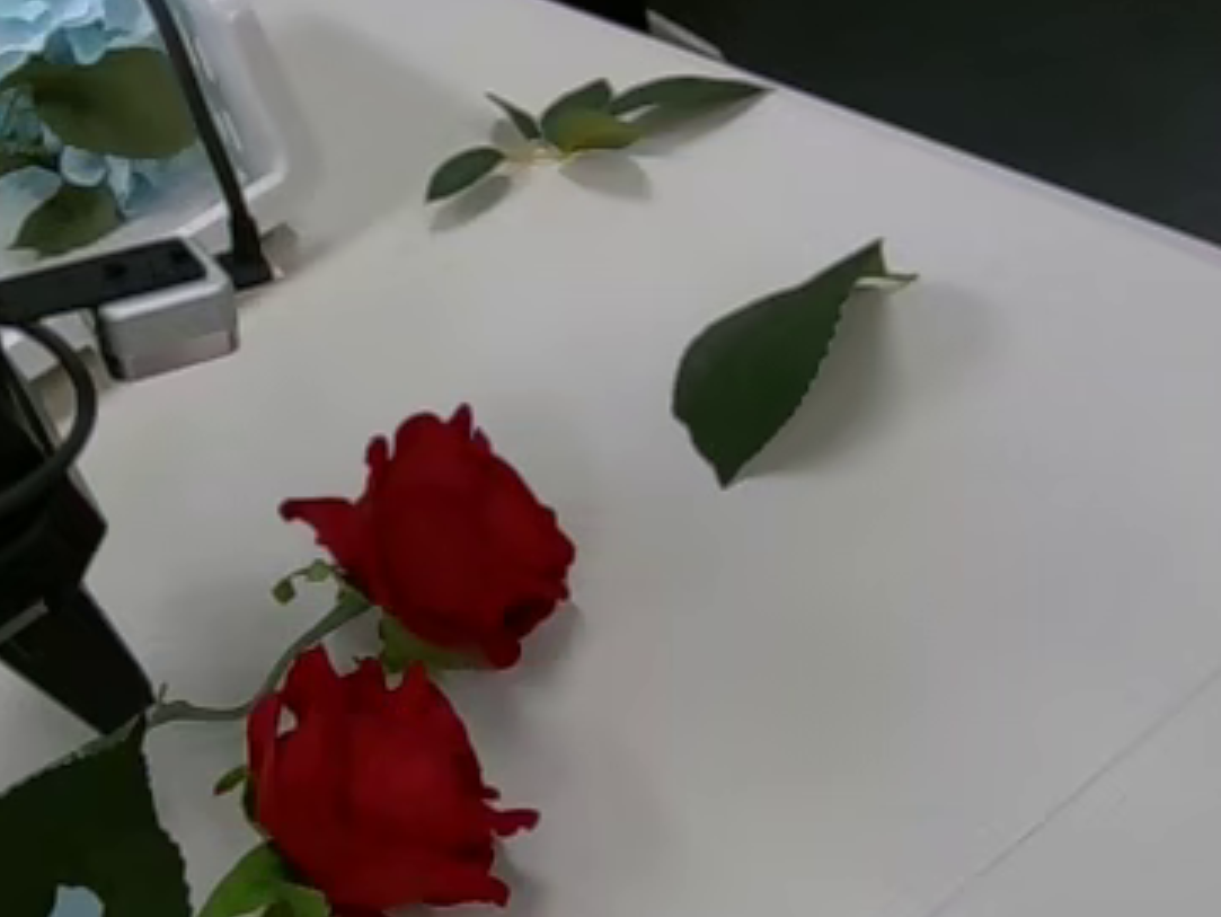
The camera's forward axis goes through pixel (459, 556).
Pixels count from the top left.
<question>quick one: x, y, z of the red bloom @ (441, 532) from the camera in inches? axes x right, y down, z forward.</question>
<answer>-0.2, -0.3, 15.8</answer>
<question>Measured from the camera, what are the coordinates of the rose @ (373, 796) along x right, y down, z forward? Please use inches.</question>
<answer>-0.9, 2.4, 13.4</answer>
